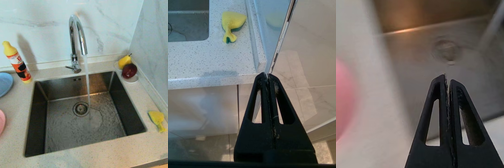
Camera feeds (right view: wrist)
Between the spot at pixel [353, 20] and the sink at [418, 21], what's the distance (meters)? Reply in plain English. The direct distance between the spot at pixel [353, 20] and the sink at [418, 21] works out to 0.263 m.
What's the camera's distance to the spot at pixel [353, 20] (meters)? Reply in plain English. The spot at pixel [353, 20] has a depth from the camera of 0.471 m.
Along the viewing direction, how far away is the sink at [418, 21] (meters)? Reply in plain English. From the lens, the sink at [418, 21] is about 0.684 m away.
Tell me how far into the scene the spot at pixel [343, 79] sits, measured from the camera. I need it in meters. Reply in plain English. The spot at pixel [343, 79] is at a depth of 0.400 m.
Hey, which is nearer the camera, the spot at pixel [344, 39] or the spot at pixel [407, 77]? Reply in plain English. In this photo, of the spot at pixel [344, 39] and the spot at pixel [407, 77], the one closer to the camera is the spot at pixel [344, 39].
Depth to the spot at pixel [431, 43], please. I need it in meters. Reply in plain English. The range from the camera to the spot at pixel [431, 43] is 0.728 m.
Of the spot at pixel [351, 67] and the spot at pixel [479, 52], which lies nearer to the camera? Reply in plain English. In the comparison between the spot at pixel [351, 67] and the spot at pixel [479, 52], the closer to the camera is the spot at pixel [351, 67].
